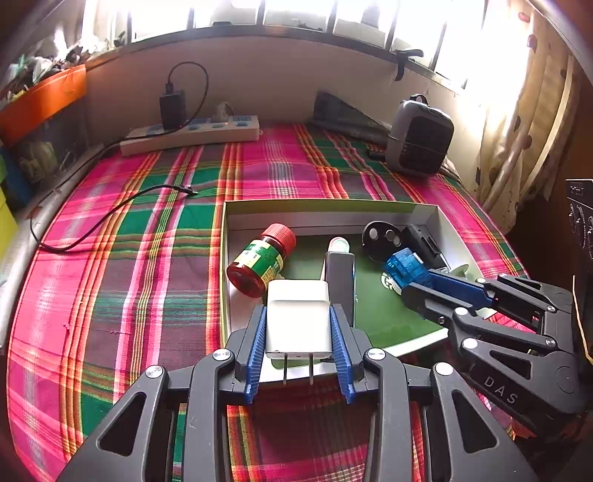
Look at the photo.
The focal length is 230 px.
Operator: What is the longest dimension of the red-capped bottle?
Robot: Roughly 6.1 cm
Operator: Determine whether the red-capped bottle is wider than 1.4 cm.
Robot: Yes
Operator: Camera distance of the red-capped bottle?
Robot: Roughly 15.4 cm
